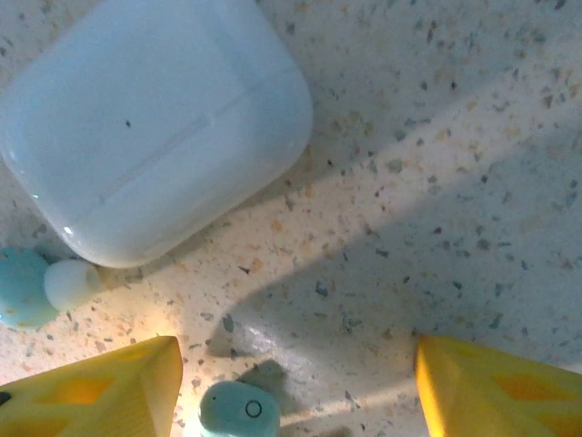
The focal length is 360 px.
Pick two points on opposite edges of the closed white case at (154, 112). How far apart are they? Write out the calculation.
Physical span ≈ 5.7 cm
Endpoints: (33, 196), (274, 31)
Span in the image = √((274 - 33)² + (196 - 31)²) = 292 px
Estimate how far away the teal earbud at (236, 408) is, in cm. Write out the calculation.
Physical span ≈ 2.0 cm
Endpoints: (199, 408), (278, 408)
Span in the image = 278 - 199 = 79 px
Distance = focal length · physical span / span in the image = 360 · 2.0 / 79 = 9.1 cm
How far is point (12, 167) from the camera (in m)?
0.069
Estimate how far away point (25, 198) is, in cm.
9.0
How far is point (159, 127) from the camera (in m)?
0.063
